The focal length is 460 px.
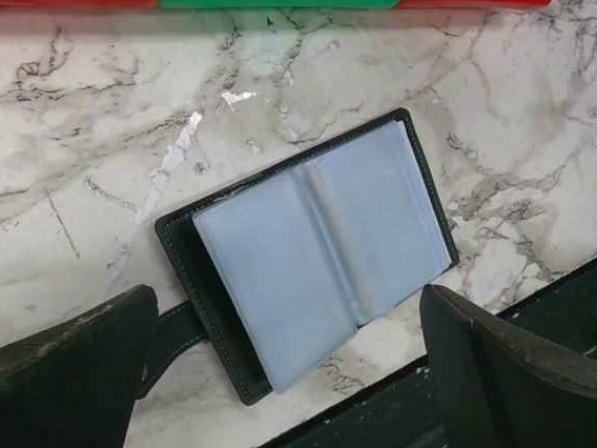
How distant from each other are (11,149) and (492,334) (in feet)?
0.626

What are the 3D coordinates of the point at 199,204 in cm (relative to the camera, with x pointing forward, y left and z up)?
(21.5, 4.6, 0.9)

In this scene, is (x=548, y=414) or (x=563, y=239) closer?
(x=548, y=414)

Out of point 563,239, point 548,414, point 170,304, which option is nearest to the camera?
point 548,414

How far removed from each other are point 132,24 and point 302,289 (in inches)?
5.69

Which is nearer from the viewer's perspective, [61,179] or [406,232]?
[61,179]

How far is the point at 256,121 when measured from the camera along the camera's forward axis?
0.233m

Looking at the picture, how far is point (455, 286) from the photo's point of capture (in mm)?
293

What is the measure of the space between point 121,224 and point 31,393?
132 mm

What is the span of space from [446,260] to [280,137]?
0.413 feet

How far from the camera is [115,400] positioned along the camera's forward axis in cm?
11.6

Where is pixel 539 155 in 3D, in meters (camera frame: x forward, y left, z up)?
(0.328, -0.177, 0.050)

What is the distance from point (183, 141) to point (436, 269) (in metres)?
0.163

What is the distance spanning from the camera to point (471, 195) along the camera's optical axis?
11.75 inches

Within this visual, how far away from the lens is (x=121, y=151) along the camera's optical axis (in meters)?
0.206

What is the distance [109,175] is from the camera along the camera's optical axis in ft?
0.669

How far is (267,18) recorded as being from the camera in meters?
0.236

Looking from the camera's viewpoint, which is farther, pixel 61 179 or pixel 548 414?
pixel 61 179

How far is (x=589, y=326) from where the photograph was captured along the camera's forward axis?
0.355m

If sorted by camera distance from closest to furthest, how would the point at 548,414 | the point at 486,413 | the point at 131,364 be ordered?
the point at 548,414, the point at 486,413, the point at 131,364

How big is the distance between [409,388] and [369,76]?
19.0cm

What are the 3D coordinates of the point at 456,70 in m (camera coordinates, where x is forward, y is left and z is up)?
(0.291, -0.102, 0.098)

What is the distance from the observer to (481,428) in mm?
98
